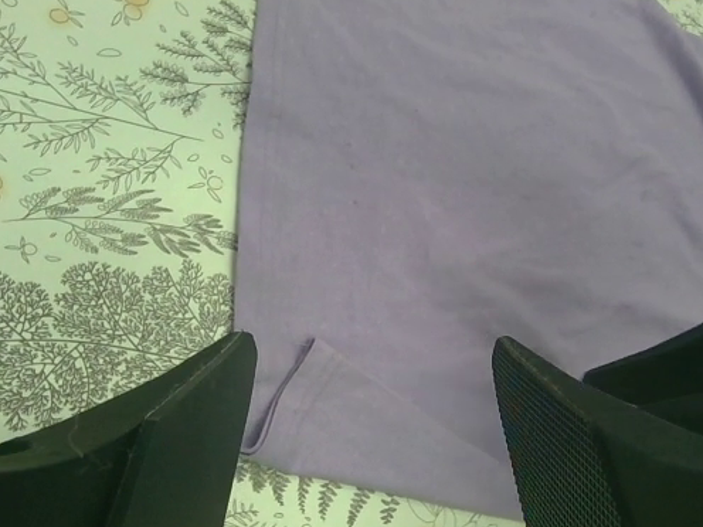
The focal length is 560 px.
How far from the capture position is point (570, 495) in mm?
87

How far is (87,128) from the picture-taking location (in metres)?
0.29

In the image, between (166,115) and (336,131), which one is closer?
(166,115)

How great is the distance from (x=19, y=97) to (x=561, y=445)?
0.989ft

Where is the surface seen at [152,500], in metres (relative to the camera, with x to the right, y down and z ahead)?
(-0.031, 0.037, 0.086)

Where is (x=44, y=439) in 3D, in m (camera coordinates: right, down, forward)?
(-0.044, 0.025, 0.079)

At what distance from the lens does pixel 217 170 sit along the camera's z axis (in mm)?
316

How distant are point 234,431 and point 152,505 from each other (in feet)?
0.16

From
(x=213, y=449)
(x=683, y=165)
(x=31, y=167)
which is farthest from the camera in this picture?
(x=683, y=165)

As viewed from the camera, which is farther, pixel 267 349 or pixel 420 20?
pixel 420 20

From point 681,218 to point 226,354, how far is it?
45.9 centimetres

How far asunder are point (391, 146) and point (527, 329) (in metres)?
0.15

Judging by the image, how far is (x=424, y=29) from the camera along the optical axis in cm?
39.3

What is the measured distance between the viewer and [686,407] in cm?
24.2

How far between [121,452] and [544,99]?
42.1cm

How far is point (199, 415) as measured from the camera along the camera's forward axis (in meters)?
0.11

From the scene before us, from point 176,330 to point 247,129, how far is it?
0.12 meters

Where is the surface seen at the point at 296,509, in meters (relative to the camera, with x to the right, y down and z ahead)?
(-0.029, 0.132, 0.295)

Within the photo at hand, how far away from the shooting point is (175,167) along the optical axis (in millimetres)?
307

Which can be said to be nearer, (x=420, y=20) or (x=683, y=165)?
(x=420, y=20)

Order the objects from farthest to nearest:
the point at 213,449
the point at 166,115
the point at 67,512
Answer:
the point at 166,115, the point at 213,449, the point at 67,512

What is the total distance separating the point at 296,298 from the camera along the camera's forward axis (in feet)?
1.04

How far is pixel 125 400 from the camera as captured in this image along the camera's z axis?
0.10 m
